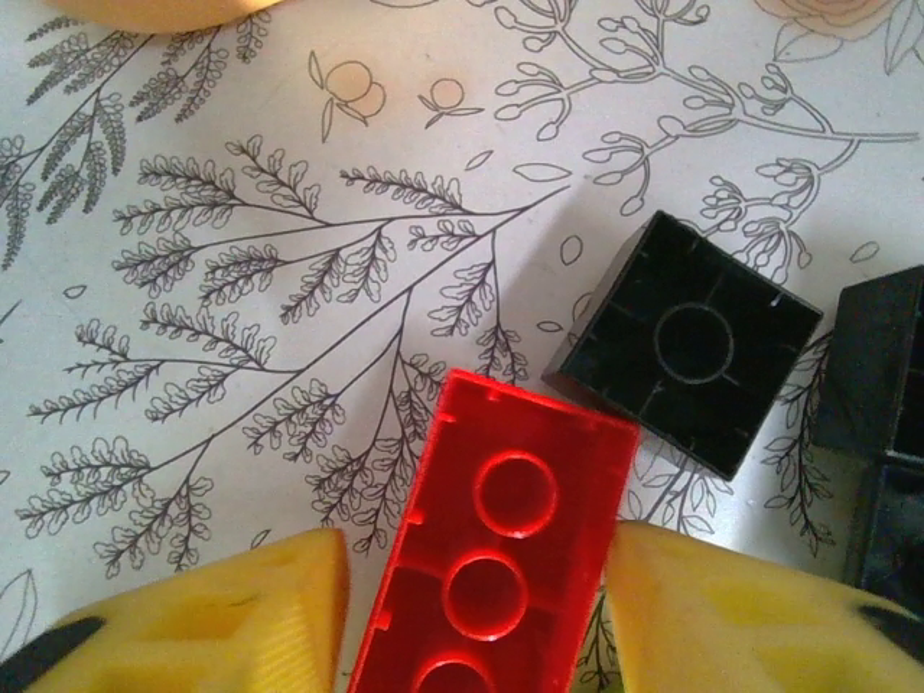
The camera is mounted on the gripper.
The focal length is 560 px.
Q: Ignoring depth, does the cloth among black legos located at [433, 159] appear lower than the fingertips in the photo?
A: no
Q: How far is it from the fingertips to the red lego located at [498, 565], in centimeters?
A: 0.7 cm
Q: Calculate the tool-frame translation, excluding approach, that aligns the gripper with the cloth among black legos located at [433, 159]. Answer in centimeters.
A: left by 0.9 cm, up by 5.6 cm
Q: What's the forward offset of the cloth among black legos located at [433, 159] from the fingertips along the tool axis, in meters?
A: 0.051 m
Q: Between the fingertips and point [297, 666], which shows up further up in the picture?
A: the fingertips
